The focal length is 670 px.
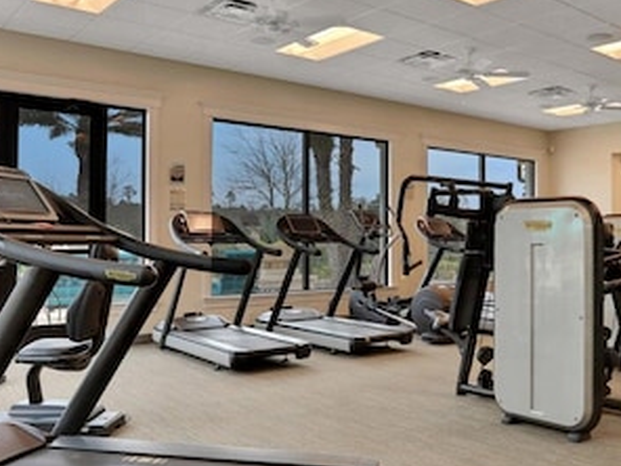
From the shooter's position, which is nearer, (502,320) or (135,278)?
(135,278)

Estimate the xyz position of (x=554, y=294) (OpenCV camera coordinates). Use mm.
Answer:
(1341, 339, 3492)

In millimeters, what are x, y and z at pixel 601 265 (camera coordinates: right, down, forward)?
(1549, 173, 3360)

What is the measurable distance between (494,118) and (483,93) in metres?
1.91

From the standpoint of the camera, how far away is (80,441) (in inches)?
120

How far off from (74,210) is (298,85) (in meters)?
6.51

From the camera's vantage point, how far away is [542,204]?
3.60m

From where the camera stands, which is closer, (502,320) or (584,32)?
(502,320)

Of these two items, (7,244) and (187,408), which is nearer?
(7,244)

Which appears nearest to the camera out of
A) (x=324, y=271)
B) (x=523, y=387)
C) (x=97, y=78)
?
(x=523, y=387)

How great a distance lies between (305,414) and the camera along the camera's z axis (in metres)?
4.15

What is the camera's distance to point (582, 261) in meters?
3.36

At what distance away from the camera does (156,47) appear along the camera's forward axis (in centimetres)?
762

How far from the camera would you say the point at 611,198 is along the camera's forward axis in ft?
35.8

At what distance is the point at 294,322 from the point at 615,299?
3.90m

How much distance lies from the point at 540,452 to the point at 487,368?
1.77 meters

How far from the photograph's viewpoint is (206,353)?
5.85 metres

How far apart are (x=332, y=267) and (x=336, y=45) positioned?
3.30 m

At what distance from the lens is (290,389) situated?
16.0 ft

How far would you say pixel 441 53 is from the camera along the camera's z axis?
7409mm

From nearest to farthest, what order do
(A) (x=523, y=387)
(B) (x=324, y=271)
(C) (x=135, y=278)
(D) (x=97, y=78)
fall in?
(C) (x=135, y=278), (A) (x=523, y=387), (D) (x=97, y=78), (B) (x=324, y=271)

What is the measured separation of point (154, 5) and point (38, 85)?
1727mm

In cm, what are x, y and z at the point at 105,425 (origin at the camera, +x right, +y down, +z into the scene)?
(-109, 106, 393)
